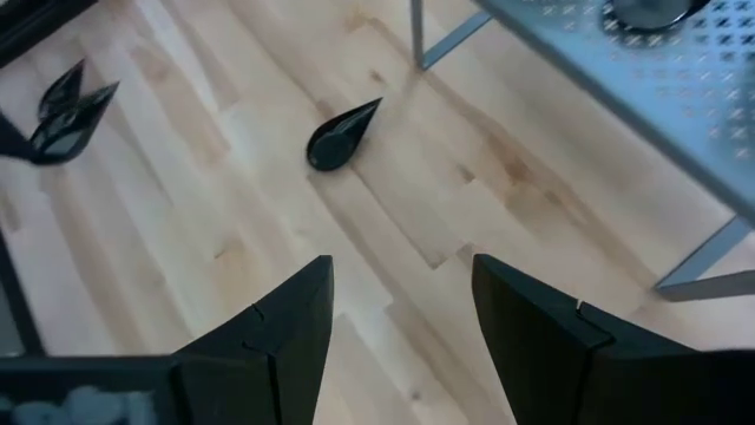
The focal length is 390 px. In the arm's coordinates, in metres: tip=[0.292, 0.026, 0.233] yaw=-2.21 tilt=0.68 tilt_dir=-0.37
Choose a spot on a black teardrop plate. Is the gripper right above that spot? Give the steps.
Black teardrop plate: at (336, 137)
Spot straight below the gripper: (447, 309)
Offset right in the image ≈ -0.102 m
Offset up in the image ≈ 0.169 m
Image right, in the arm's axes = (cos(yaw), sin(yaw)) = (cos(-2.21), sin(-2.21)) = (-0.597, -0.803)
Image up, in the arm's axes = (-sin(yaw), cos(yaw)) = (0.803, -0.597)
Move = offset right · image right + offset up · image up = -0.102 · (-0.597, -0.803) + 0.169 · (0.803, -0.597) = (0.197, -0.019) m
Target = tip + move = (0.292, 0.026) + (0.197, -0.019) = (0.489, 0.007) m
Length of the move = √(0.197² + (-0.019)²) = 0.198 m
Lined up (within 0.02 m)? 0.198 ≥ 0.02, so no
